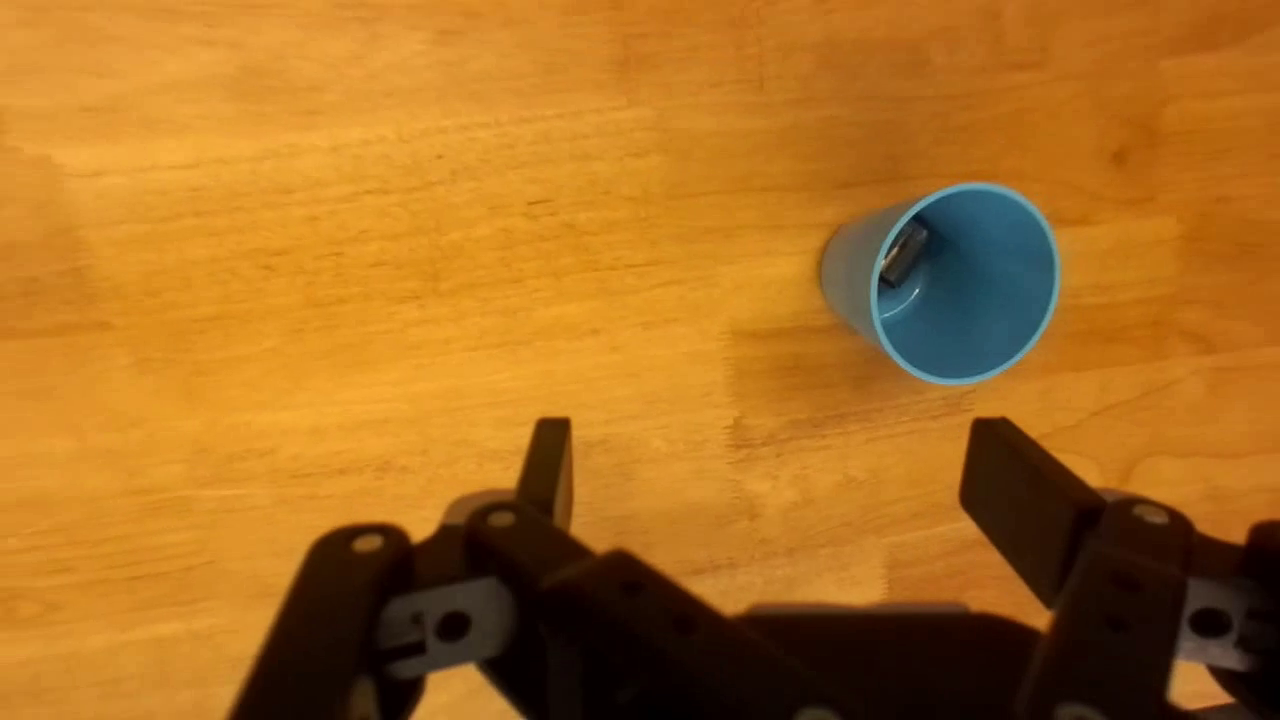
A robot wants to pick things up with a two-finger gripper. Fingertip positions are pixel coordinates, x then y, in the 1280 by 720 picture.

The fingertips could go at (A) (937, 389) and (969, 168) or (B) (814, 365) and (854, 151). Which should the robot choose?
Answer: A

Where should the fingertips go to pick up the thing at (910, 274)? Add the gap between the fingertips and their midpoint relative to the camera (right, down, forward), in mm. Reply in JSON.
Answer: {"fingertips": [[908, 389], [966, 166]], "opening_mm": 90, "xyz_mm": [117, -33, 293]}

